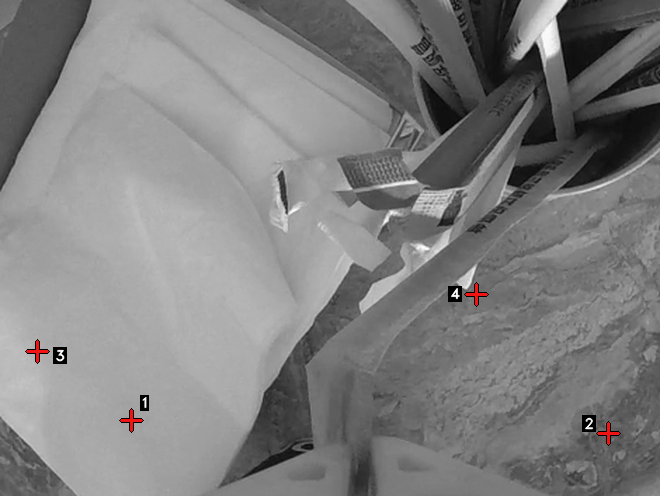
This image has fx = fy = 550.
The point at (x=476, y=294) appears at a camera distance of 29.6cm.
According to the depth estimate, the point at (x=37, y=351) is 30.3cm from the camera.
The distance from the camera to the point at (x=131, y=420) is 28.6cm.
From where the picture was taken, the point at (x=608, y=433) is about 27.9cm away.
